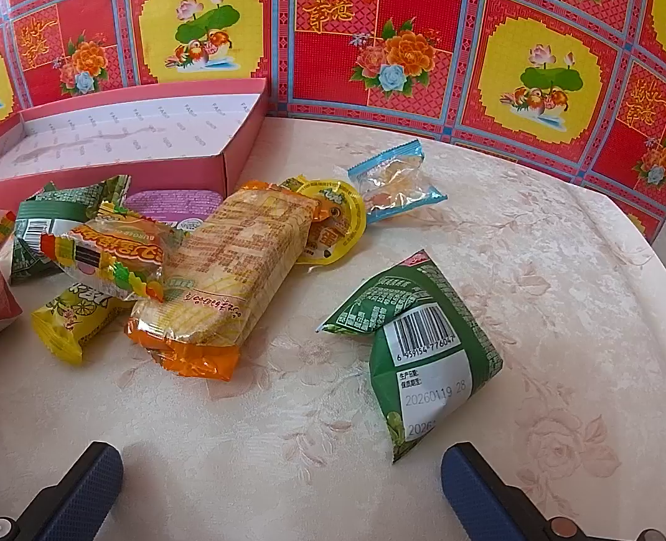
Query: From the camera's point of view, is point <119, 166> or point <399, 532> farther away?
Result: Point <119, 166>
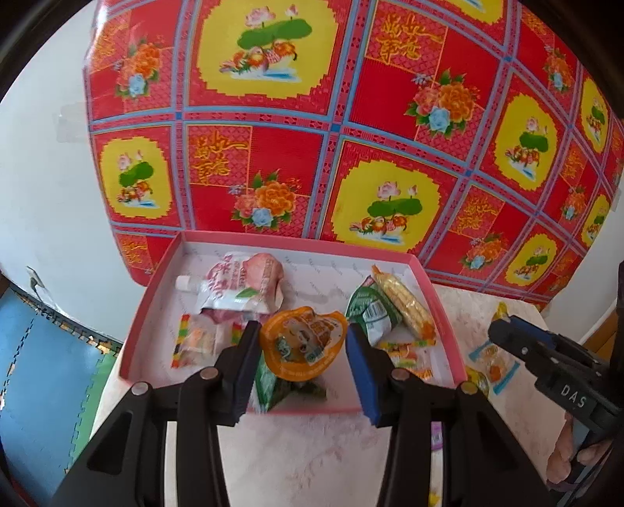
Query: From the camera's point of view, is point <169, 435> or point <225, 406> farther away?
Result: Point <169, 435>
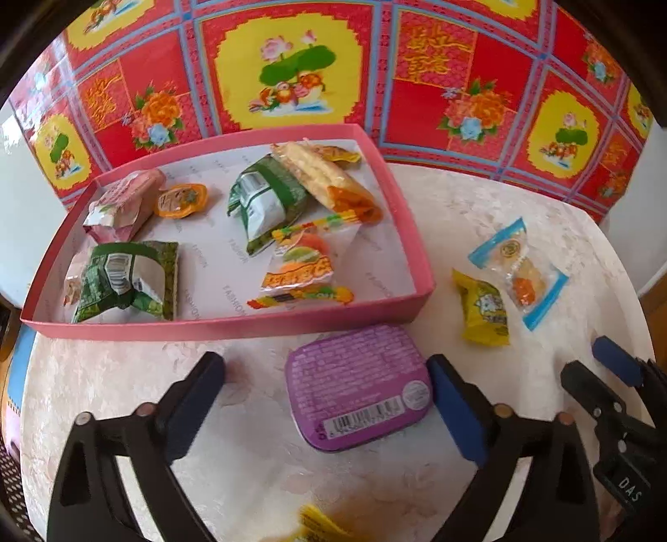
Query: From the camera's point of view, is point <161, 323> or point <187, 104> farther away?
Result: Point <187, 104>
